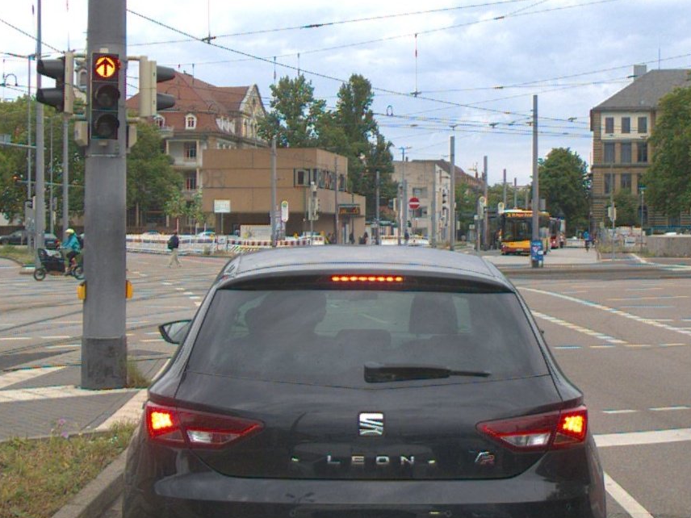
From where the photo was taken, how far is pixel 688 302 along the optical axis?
30.7 metres

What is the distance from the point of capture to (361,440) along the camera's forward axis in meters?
4.19

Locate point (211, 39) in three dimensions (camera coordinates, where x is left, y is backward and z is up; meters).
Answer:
(2.87, -28.01, 4.49)

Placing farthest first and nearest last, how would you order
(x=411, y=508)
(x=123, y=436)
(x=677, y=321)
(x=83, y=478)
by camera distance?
(x=677, y=321) → (x=123, y=436) → (x=83, y=478) → (x=411, y=508)

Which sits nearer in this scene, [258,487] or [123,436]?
[258,487]

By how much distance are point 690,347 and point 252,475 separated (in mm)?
16215

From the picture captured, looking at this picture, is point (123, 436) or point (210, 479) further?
point (123, 436)

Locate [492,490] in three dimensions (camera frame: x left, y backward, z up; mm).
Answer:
(-467, -4136, -697)

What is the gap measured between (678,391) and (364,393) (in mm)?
9991

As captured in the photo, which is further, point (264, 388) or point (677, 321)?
point (677, 321)

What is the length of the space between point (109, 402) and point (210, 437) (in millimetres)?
7959

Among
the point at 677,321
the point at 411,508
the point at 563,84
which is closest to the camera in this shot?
the point at 411,508

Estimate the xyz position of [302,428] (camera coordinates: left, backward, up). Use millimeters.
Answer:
(137, -4165, -514)

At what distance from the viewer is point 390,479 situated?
4174 millimetres

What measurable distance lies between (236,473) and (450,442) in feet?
2.27

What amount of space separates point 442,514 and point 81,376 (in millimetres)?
10701

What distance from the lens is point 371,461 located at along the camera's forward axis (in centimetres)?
419

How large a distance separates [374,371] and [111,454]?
474 cm

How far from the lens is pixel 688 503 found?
767cm

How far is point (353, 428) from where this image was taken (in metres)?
4.18

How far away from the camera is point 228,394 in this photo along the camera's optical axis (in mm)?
4427

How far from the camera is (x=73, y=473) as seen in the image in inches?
294

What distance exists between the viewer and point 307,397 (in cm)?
422
